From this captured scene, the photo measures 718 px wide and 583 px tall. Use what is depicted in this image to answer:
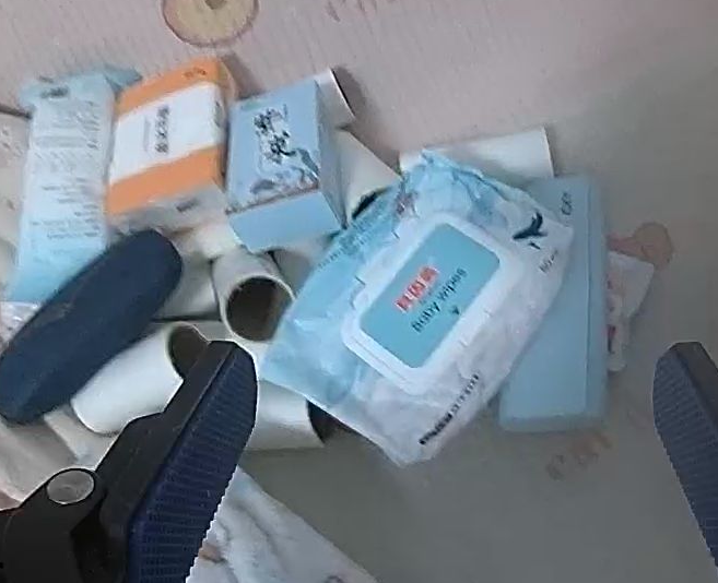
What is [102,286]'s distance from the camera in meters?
0.39

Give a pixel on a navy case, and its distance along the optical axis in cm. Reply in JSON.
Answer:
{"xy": [83, 322], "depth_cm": 38.3}

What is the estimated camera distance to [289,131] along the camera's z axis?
0.40 meters

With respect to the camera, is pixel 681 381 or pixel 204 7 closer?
pixel 681 381

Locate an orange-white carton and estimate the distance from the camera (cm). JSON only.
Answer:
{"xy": [166, 149], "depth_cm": 41.7}

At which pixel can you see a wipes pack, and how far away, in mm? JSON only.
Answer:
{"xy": [423, 304], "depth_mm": 361}

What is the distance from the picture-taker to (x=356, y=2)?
1.503ft

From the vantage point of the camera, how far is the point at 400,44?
48.3 cm

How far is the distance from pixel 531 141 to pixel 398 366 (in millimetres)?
183

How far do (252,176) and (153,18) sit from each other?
0.16 meters

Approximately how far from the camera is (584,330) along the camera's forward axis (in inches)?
14.04

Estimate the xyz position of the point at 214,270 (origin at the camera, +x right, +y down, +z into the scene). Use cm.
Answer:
(-9.5, -1.2, 43.6)

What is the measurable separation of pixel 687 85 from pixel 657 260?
0.507 ft

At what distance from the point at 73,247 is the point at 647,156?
39.6 cm

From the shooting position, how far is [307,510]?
1.316 ft

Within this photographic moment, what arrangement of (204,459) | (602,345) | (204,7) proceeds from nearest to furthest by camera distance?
(204,459) < (602,345) < (204,7)

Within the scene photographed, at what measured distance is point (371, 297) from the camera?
14.53 inches

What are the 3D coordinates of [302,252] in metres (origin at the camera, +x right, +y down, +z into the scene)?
(-0.036, -0.024, 0.424)

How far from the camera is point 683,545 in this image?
328mm
